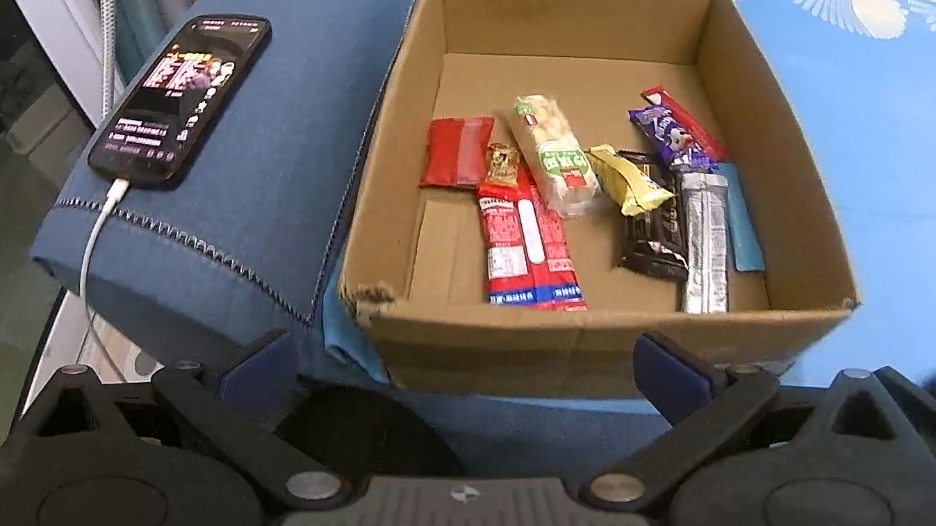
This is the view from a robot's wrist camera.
**Question:** Find a yellow wrapper. Give the pixel, then the depth in cm. If it isn't there, say "missing".
**Answer:** <629, 178>, 35.0 cm

**Question:** Locate a purple wrapper and estimate the distance from the camera (cm). If it isn't there, say "missing".
**Answer:** <671, 137>, 40.5 cm

**Question:** Find a silver bar and give the pixel. If it isn't there, say "missing".
**Answer:** <707, 237>

**Question:** Where in the image can you see a red pouch? If it isn't there, say "missing".
**Answer:** <456, 151>

